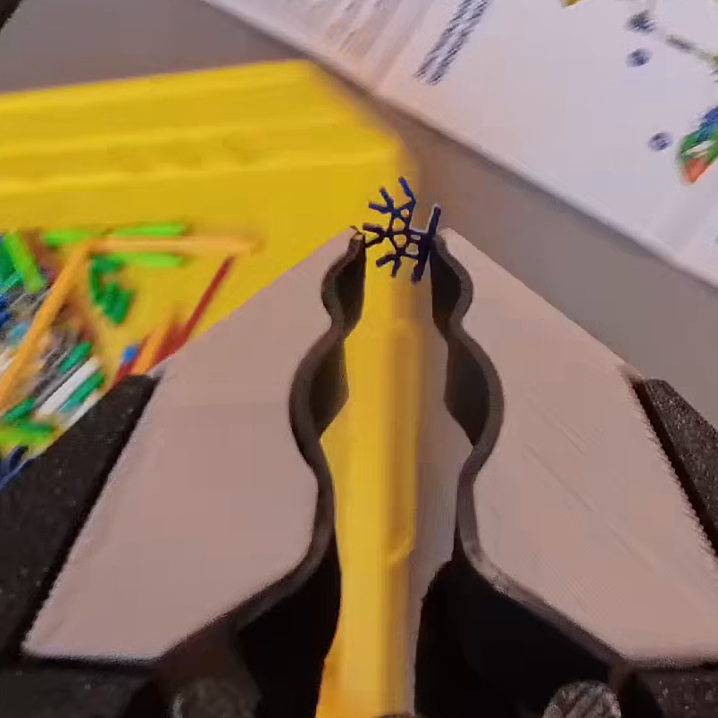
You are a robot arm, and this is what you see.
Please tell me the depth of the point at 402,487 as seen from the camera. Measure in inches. Maybe 10.3 in.
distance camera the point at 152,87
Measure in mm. Close to 222 mm.
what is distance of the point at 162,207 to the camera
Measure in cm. It's 30.7 cm away.
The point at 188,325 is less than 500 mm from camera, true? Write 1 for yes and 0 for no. 1
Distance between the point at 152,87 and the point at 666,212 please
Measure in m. Estimated: 0.189 m.
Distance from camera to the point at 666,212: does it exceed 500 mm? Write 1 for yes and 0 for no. 0
